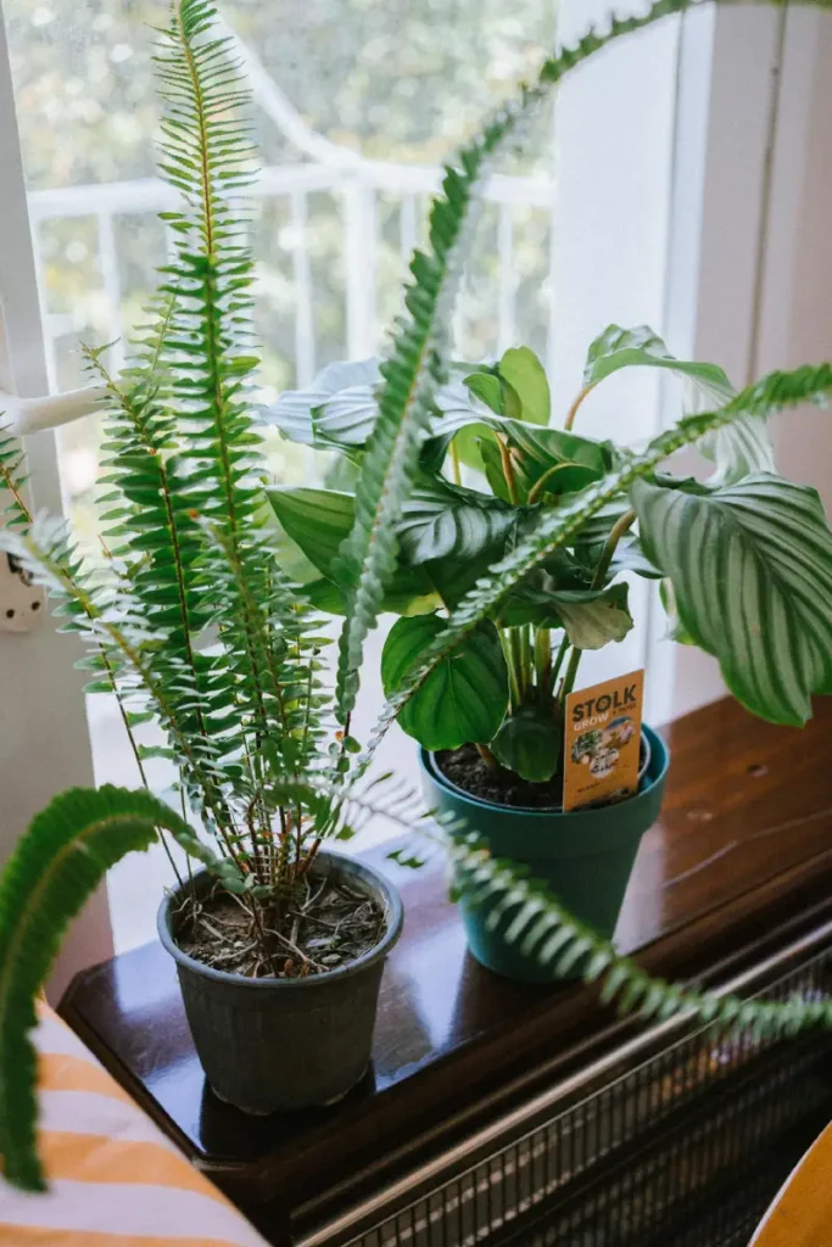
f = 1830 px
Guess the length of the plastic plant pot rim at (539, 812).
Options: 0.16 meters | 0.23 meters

0.16 meters

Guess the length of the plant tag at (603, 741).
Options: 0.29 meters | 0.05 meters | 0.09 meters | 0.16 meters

0.09 meters

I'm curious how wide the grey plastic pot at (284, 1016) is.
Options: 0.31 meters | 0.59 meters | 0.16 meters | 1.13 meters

0.16 meters

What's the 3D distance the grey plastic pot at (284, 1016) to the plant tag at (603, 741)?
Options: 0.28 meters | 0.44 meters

0.28 meters

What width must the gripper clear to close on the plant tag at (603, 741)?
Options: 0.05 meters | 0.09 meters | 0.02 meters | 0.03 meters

0.05 meters

